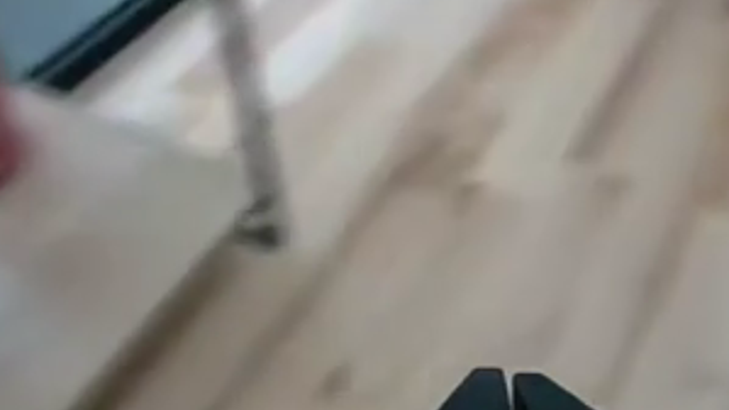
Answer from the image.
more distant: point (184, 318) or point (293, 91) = point (293, 91)
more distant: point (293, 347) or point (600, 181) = point (600, 181)
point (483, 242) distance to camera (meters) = 0.442
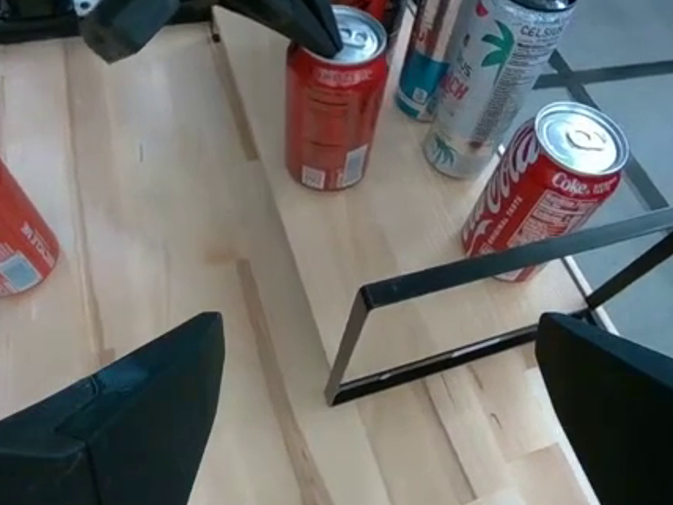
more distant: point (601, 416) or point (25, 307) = point (25, 307)
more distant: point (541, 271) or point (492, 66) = point (541, 271)
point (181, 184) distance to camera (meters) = 0.441
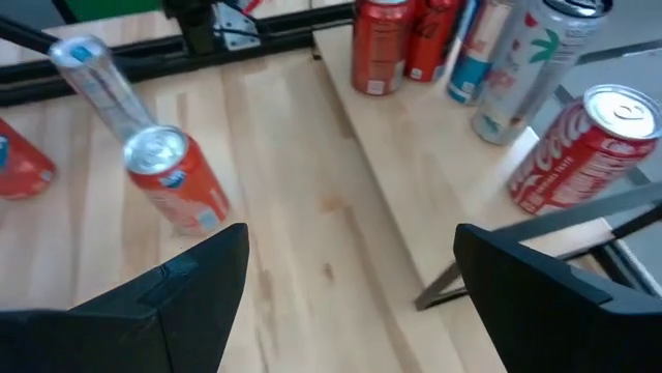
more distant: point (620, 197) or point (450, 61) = point (450, 61)
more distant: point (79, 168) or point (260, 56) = point (260, 56)
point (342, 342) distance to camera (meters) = 0.316
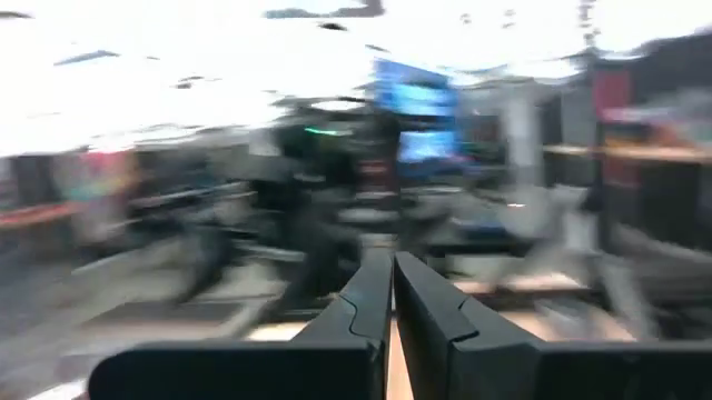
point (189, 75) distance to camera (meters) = 3.327
